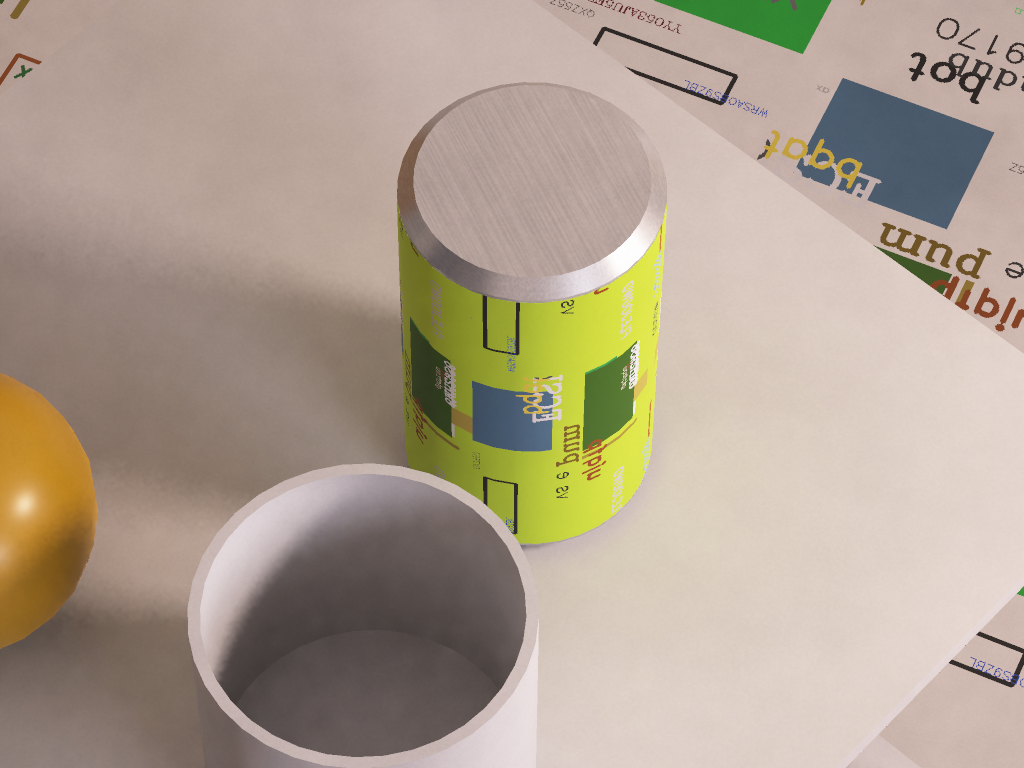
- Need depth of the surface at [366, 469] from the camera. In centimeters, please.
- 97 centimetres.
- camera distance: the surface at [2, 79] less than the surface at [272, 329]?
- Nope.
- the surface at [349, 357] or the surface at [970, 155] nearer to camera
- The surface at [349, 357].
- Is it the case that the can at [532, 304] is closer to the camera than the surface at [97, 15]?
- Yep.
- I want to know how far the can at [532, 304] is from the surface at [970, 155]. In centimeters, please.
- 83 centimetres.
